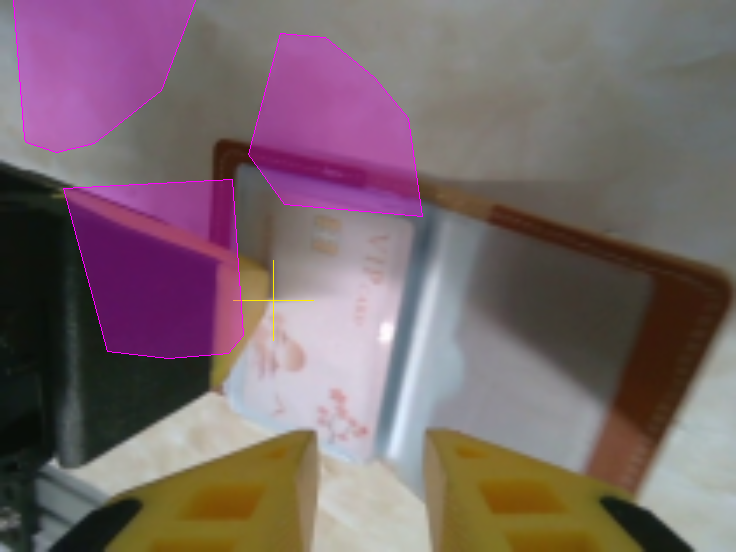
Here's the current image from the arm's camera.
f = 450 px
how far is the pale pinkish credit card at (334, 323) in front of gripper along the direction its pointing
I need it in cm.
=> 6.1cm.
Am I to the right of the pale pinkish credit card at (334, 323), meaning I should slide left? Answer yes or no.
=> Yes.
